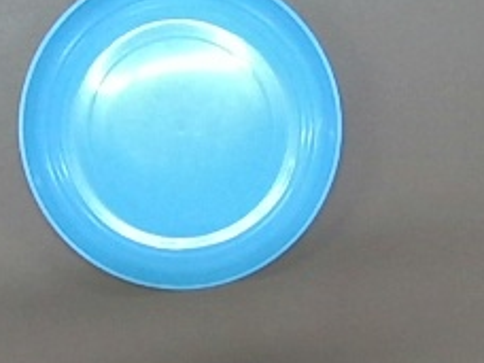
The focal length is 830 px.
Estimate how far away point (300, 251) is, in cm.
54.3
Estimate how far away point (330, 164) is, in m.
0.511
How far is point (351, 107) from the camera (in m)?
0.527
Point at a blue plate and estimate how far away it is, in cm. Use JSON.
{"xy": [181, 117], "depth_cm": 51.9}
